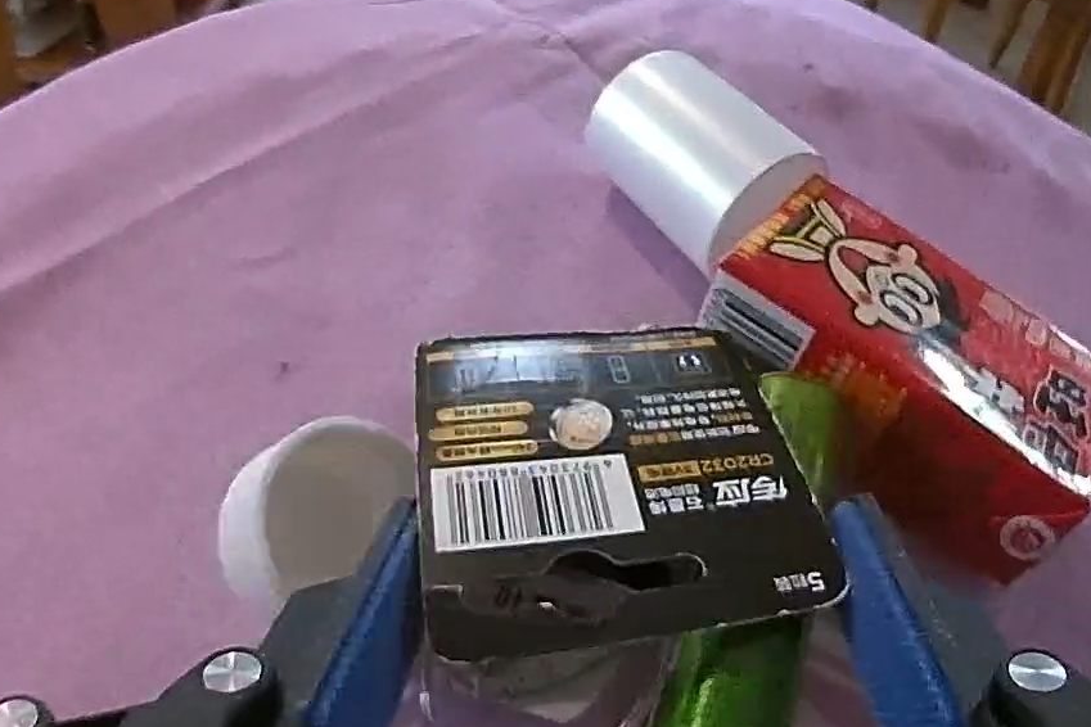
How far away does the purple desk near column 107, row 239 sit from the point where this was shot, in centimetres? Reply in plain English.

It's 18.3 cm away.

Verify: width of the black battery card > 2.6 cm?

Yes.

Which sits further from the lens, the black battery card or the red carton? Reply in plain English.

My answer is the red carton.

